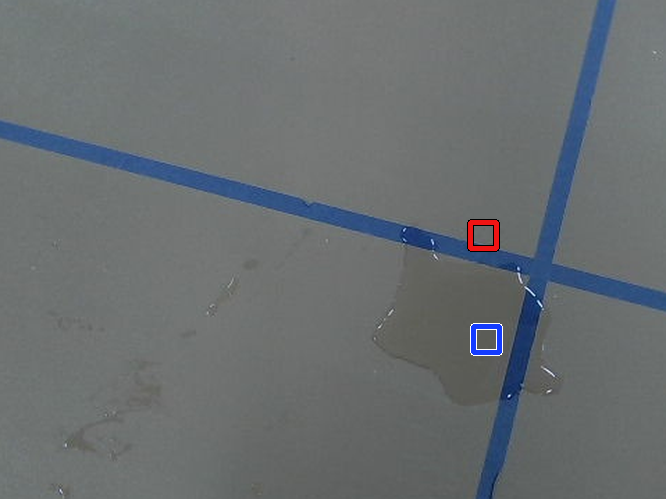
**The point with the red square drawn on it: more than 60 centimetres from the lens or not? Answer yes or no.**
no

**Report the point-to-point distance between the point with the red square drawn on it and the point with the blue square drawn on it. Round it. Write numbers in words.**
six centimetres

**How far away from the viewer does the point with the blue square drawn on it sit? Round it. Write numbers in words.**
thirty-four centimetres

